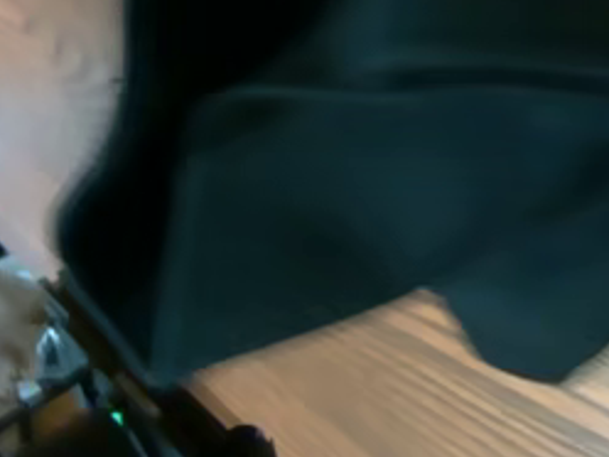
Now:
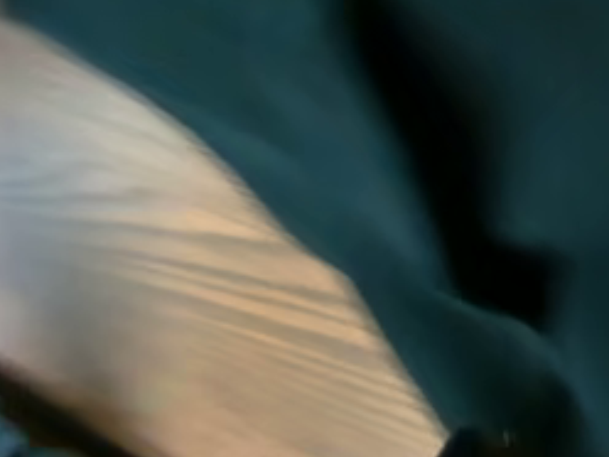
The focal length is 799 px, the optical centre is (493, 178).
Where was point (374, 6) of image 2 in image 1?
out of view
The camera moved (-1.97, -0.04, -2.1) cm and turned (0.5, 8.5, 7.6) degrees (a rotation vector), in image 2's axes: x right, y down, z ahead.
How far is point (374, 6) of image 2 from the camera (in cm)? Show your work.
Same point in image 1: out of view, so can't triangulate
Depth ≈ 21.2 cm
